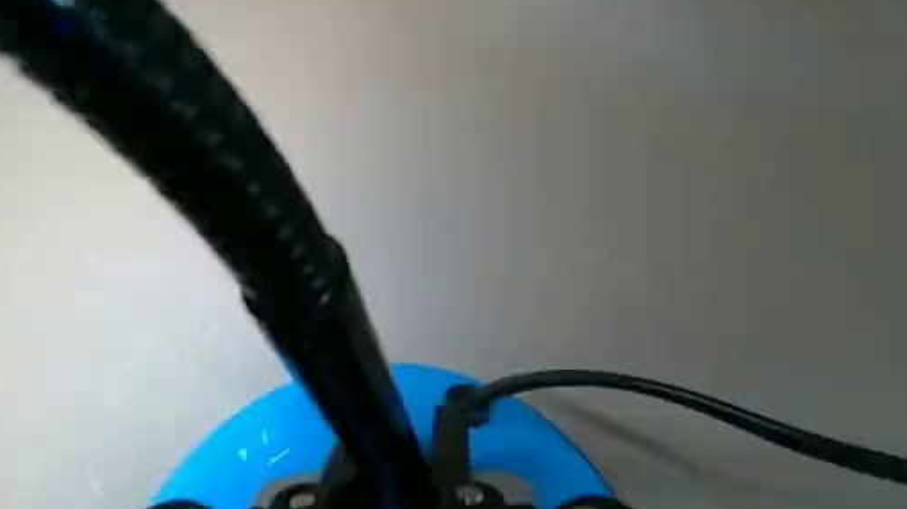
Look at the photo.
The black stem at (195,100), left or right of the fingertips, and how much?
0.011 meters left
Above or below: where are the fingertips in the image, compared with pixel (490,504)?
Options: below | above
above
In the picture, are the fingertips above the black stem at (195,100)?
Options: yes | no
no
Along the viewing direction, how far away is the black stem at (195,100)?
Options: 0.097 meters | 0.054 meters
0.054 meters
